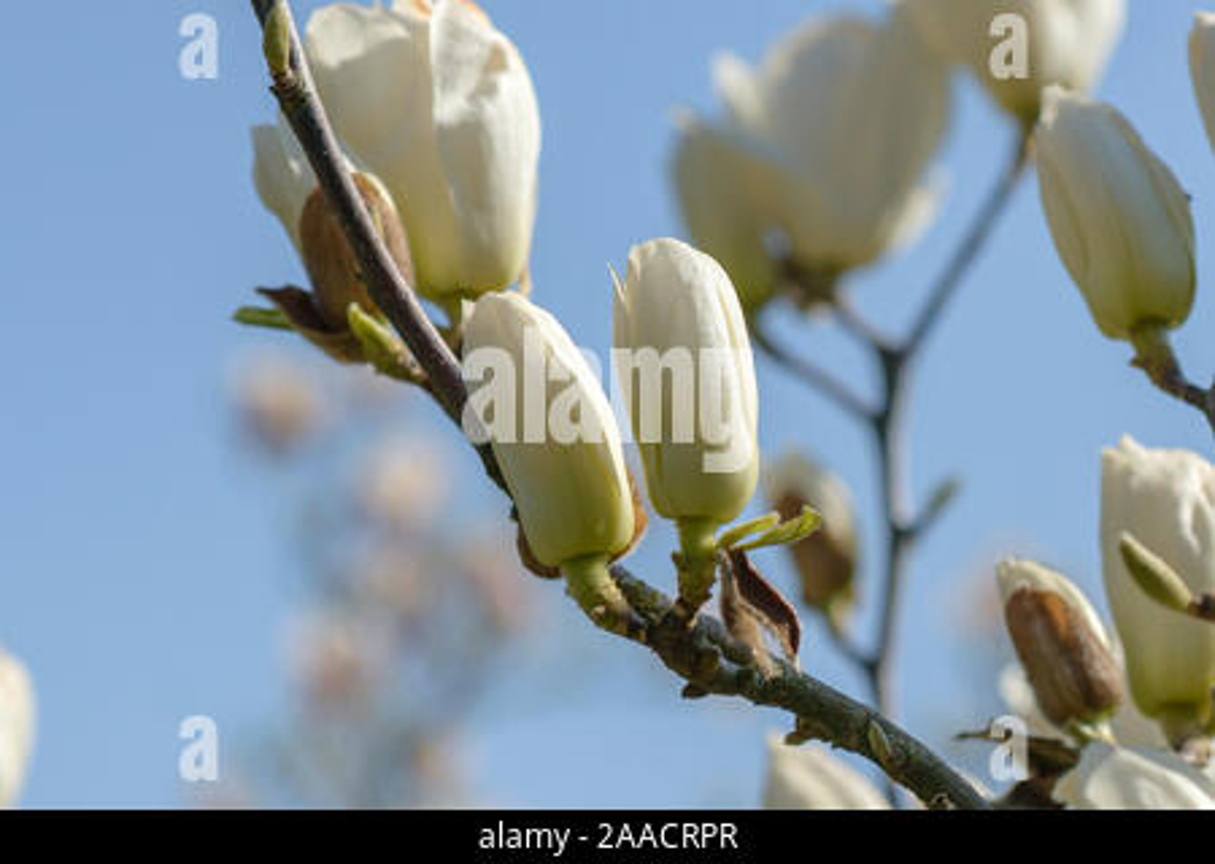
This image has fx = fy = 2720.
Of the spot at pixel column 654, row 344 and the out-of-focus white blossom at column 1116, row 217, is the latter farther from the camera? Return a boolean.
true
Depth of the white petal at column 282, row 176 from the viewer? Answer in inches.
23.8 in
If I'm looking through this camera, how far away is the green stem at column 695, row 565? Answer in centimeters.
52.9 cm
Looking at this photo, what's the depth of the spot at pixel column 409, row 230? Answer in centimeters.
59.8 cm
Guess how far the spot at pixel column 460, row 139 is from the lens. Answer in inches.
23.4 in
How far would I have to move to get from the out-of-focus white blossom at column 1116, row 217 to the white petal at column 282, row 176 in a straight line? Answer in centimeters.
18.7 cm
